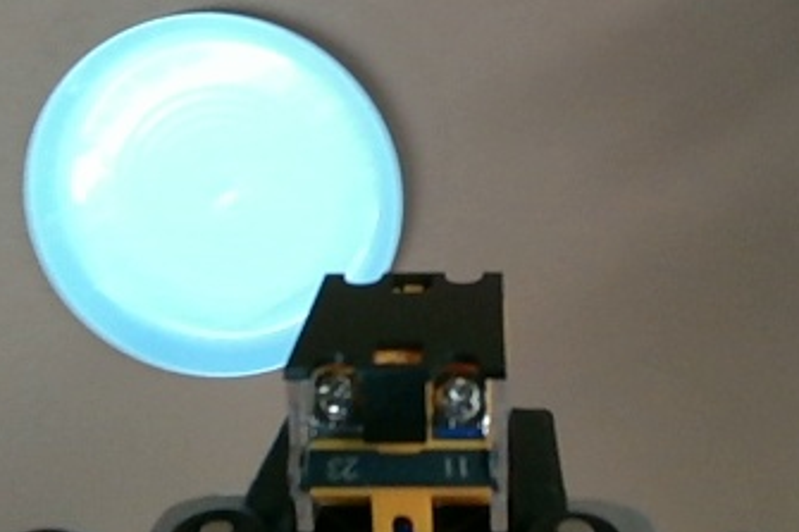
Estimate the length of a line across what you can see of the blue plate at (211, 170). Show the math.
True span: about 18.3 cm
Opposite edges: (72, 311), (341, 68)
Span in the image = sqrt((341 - 72)^2 + (311 - 68)^2) = 363 px
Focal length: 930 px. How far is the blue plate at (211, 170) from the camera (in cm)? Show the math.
Depth = focal length * true span / span in the image = 930 * 18.3 / 363 = 46.9 cm
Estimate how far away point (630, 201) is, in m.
0.475
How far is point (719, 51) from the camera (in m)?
0.462
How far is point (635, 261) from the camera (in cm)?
48.1
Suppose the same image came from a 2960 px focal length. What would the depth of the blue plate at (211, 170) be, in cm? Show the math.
Depth = focal length * true span / span in the image = 2960 * 18.3 / 363 = 149.2 cm
